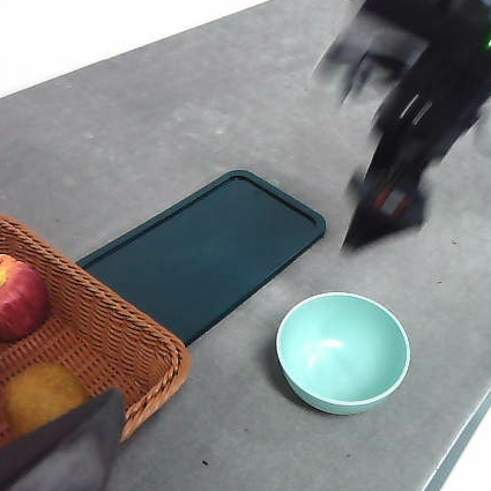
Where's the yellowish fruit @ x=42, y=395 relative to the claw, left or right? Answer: left
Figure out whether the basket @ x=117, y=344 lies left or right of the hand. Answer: left
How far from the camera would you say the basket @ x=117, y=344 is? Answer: 47.7 cm
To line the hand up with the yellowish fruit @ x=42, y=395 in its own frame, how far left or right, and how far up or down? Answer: left 21.7 cm; down 16.0 cm
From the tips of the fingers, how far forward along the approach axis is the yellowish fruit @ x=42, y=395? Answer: 24.5 cm
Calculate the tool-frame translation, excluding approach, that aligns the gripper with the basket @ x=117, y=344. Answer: left 18.5 cm; down 15.6 cm
